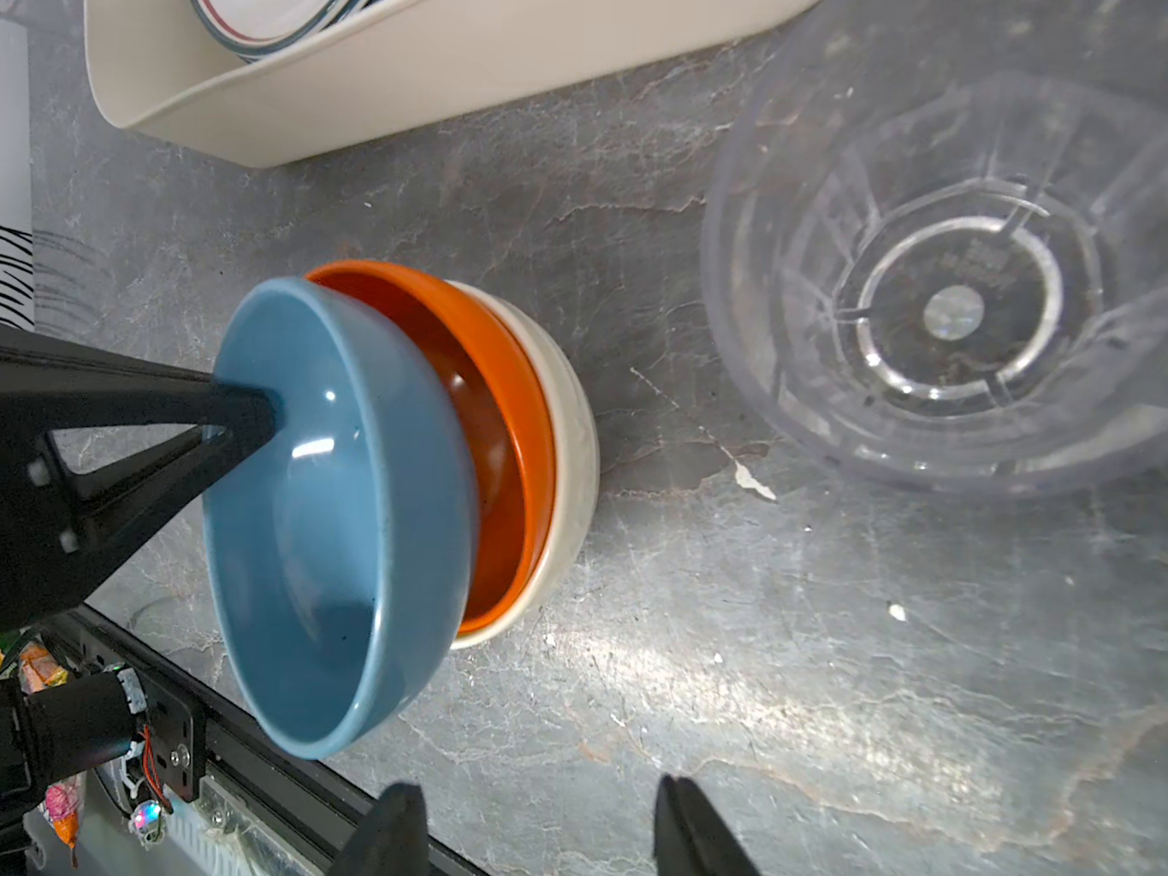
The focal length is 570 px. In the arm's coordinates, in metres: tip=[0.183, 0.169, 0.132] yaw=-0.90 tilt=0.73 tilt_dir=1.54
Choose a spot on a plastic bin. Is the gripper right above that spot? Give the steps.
Plastic bin: pixel (478, 39)
Where the gripper would land: (735, 627)
Gap right in the picture ≈ -0.065 m
Gap up in the picture ≈ 0.179 m
Picture right, in the arm's axes = (cos(yaw), sin(yaw)) = (cos(-0.90), sin(-0.90)) = (0.622, -0.783)
Picture up, in the arm's axes = (-sin(yaw), cos(yaw)) = (0.783, 0.622)
Move = gap right · picture right + gap up · picture up = -0.065 · (0.622, -0.783) + 0.179 · (0.783, 0.622) = (0.100, 0.162) m
Goal = tip + move = (0.183, 0.169) + (0.100, 0.162) = (0.283, 0.331) m
Distance to move = √(0.100² + 0.162²) = 0.190 m
Lined up (within 0.02 m)? 0.190 ≥ 0.02, so no
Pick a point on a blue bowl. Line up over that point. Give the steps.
Blue bowl: pixel (341, 520)
Where the gripper would land: (735, 627)
Gap right in the picture ≈ -0.111 m
Gap up in the picture ≈ 0.035 m
Picture right, in the arm's axes = (cos(yaw), sin(yaw)) = (cos(-0.90), sin(-0.90)) = (0.622, -0.783)
Picture up, in the arm's axes = (-sin(yaw), cos(yaw)) = (0.783, 0.622)
Move = gap right · picture right + gap up · picture up = -0.111 · (0.622, -0.783) + 0.035 · (0.783, 0.622) = (-0.042, 0.109) m
Goal = tip + move = (0.183, 0.169) + (-0.042, 0.109) = (0.141, 0.278) m
Distance to move = √((-0.042)² + 0.109²) = 0.117 m
Lined up before the move (within 0.02 m)? 0.117 ≥ 0.02, so no
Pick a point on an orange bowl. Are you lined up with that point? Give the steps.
Orange bowl: pixel (472, 349)
Where the gripper would land: (735, 627)
Gap right in the picture ≈ -0.043 m
Gap up in the picture ≈ 0.080 m
Picture right, in the arm's axes = (cos(yaw), sin(yaw)) = (cos(-0.90), sin(-0.90)) = (0.622, -0.783)
Picture up, in the arm's axes = (-sin(yaw), cos(yaw)) = (0.783, 0.622)
Move = gap right · picture right + gap up · picture up = -0.043 · (0.622, -0.783) + 0.080 · (0.783, 0.622) = (0.036, 0.083) m
Goal = tip + move = (0.183, 0.169) + (0.036, 0.083) = (0.219, 0.252) m
Distance to move = √(0.036² + 0.083²) = 0.090 m
Lined up (within 0.02 m)? 0.090 ≥ 0.02, so no
